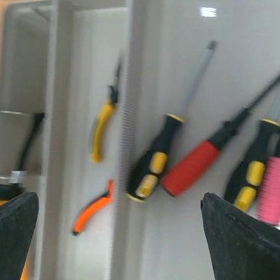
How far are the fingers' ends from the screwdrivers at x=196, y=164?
126 mm
